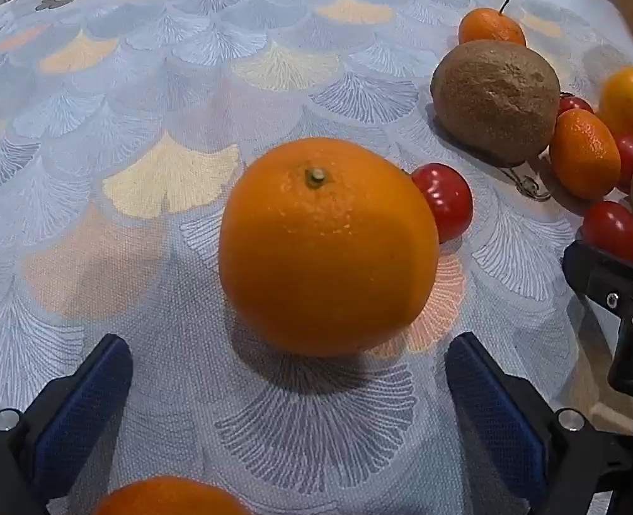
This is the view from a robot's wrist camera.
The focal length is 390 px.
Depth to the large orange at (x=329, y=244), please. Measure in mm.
77 mm.
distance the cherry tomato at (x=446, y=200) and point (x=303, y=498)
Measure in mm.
99 mm.
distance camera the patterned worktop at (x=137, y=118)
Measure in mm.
160 mm.
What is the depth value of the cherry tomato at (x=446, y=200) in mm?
121 mm.
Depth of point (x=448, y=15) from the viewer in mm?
246 mm.
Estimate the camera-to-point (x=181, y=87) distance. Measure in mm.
174 mm.
